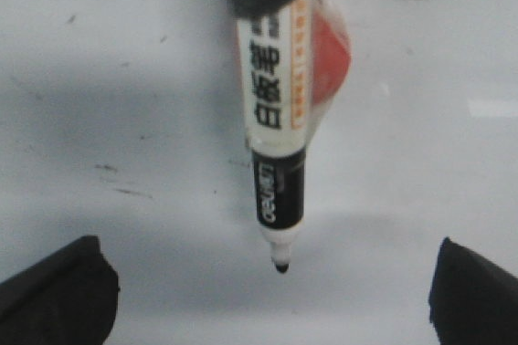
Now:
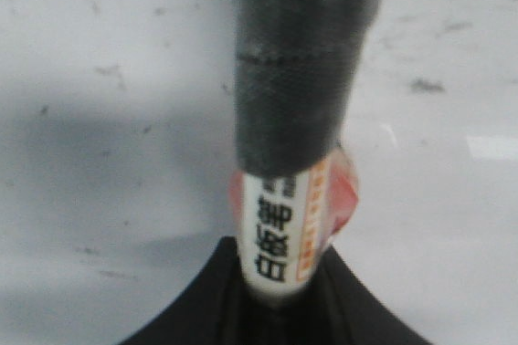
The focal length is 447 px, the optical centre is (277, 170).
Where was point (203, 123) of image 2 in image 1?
[211, 33]
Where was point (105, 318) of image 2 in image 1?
[123, 234]
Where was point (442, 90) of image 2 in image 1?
out of view
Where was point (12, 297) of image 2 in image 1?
[37, 215]
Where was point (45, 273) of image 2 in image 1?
[68, 189]
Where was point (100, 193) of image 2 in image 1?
[119, 107]
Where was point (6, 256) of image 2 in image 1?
[33, 173]
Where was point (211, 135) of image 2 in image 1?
[219, 45]
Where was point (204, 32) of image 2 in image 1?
out of view
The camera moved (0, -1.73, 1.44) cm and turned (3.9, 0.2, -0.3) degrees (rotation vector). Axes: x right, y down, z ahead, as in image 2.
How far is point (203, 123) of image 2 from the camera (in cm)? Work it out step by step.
Same point in image 1: (211, 33)
Lens distortion: small
Corrected for the turn = (211, 33) rotated by (-3.9, -0.2, 0.3) degrees = (211, 65)
Parallax in y = 65 - 123 = -58 px
Pixels from centre = 65 - 170 = -105 px
Depth = (focal length · move down - pixels from centre · move ahead) / parallax = (447 · (-1.73) - (-105) · 1.44) / (-58) = (-773.31 - (-151.2)) / (-58) = -622.11 / (-58) = 10.7 cm
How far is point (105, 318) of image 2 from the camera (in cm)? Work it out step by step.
Same point in image 1: (123, 234)
Lens distortion: small
Corrected for the turn = (123, 234) rotated by (-3.9, -0.2, 0.3) degrees = (119, 265)
Parallax in y = 265 - 318 = -53 px
Pixels from centre = 265 - 170 = 95 px
Depth = (focal length · move down - pixels from centre · move ahead) / parallax = (447 · (-1.73) - 95 · 1.44) / (-53) = (-773.31 - 136.8) / (-53) = -910.11 / (-53) = 17.2 cm
